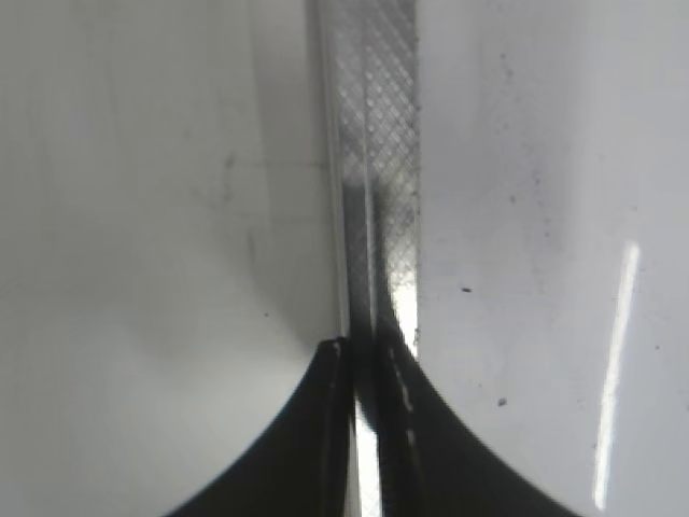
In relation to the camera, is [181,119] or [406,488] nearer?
[406,488]

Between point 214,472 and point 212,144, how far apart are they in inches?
3.09

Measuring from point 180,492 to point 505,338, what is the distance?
8.6 cm

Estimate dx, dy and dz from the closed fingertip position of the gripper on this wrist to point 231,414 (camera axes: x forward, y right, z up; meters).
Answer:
(0.004, -0.029, -0.005)

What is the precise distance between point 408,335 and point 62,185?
3.01 inches

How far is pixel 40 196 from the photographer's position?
0.101m

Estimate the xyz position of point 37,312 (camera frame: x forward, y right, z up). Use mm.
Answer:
(108, -62, -15)

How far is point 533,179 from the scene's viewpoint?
11.2 cm

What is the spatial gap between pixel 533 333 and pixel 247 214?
0.073 m

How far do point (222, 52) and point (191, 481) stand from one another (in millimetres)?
98

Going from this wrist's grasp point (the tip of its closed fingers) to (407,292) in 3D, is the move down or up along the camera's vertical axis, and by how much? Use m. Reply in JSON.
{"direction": "up", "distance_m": 0.024}

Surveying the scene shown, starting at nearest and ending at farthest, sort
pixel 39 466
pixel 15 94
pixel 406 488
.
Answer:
1. pixel 406 488
2. pixel 15 94
3. pixel 39 466

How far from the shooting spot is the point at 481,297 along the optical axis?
4.77 inches

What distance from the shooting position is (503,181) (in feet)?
0.367

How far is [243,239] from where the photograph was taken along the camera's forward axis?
0.361ft

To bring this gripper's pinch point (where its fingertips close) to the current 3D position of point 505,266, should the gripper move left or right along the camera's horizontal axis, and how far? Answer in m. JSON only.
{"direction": "right", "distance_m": 0.033}

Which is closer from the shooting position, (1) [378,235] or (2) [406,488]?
(2) [406,488]

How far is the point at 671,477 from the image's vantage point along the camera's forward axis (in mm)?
154

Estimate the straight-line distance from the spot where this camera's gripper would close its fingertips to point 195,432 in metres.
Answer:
0.039

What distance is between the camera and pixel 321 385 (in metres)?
0.096

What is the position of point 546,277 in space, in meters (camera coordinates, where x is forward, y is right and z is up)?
(0.122, 0.046, -0.008)

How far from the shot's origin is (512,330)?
0.126 m

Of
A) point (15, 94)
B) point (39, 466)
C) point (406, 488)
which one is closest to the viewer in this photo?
point (406, 488)

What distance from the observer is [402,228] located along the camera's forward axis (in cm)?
11.0

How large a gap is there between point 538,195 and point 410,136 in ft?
0.105

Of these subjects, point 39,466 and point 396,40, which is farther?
point 39,466

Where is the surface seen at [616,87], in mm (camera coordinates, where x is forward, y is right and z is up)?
(109, 56, 31)
